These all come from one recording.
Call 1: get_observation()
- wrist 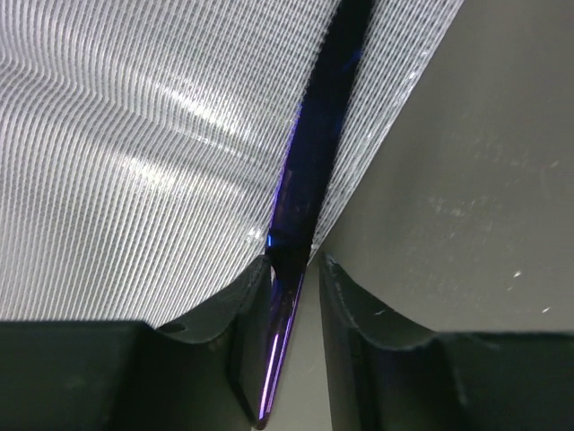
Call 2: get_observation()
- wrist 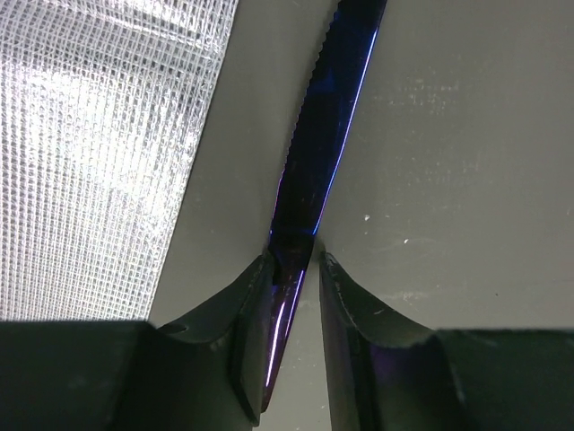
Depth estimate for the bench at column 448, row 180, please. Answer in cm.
13.7

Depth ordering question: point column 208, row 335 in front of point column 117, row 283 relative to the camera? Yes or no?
Yes

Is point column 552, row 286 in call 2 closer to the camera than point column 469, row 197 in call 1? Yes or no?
No

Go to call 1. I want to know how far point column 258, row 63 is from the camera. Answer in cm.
12.6

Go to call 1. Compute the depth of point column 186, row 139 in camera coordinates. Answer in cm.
14.1

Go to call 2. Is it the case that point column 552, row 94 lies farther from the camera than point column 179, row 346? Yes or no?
Yes

